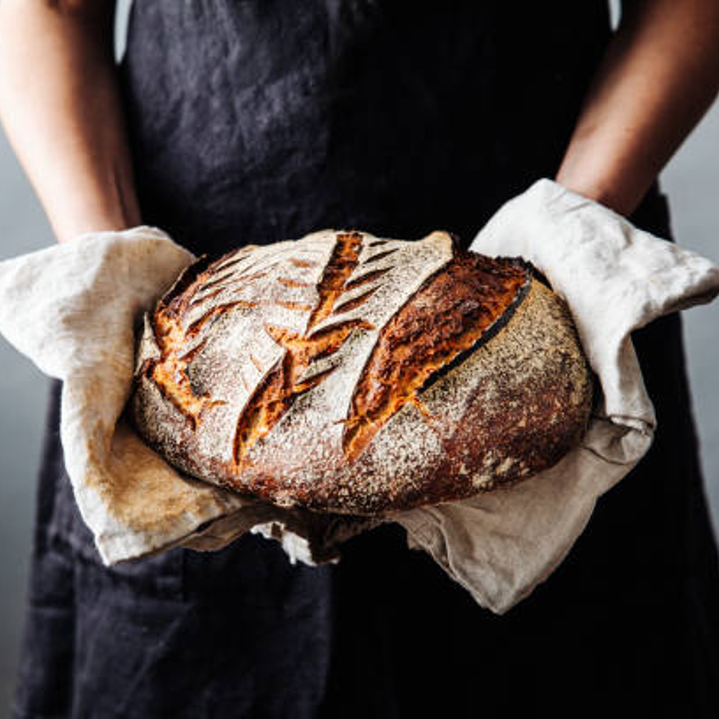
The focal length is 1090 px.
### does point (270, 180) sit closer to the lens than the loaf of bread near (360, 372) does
no

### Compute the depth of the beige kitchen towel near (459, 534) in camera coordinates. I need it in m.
about 0.725 metres

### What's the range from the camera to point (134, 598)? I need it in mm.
about 906 millimetres

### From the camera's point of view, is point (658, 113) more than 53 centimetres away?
yes

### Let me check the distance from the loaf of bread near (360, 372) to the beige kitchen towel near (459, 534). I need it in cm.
about 15.3 centimetres

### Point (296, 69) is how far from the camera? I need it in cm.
about 85.1 centimetres

